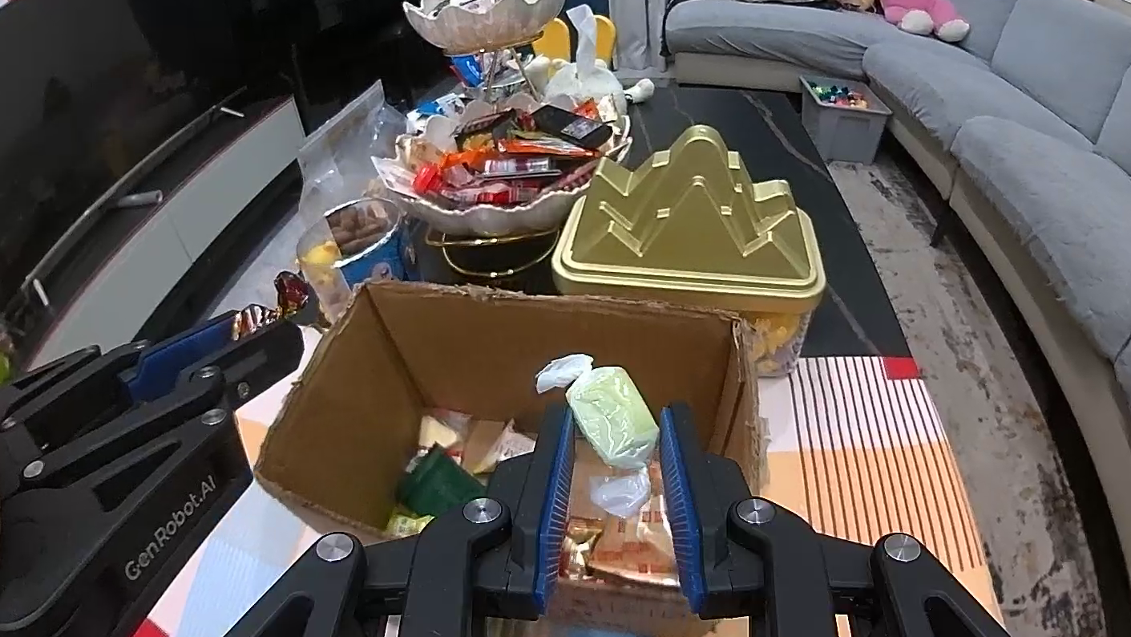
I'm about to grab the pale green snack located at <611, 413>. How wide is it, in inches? Around 0.7 inches.
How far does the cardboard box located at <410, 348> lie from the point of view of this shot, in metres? Around 0.322 metres.
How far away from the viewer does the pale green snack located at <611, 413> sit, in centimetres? Around 12.4 centimetres.
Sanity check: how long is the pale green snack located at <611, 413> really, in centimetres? Around 2.9 centimetres.
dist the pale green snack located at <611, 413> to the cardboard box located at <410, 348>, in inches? Around 9.6 inches.
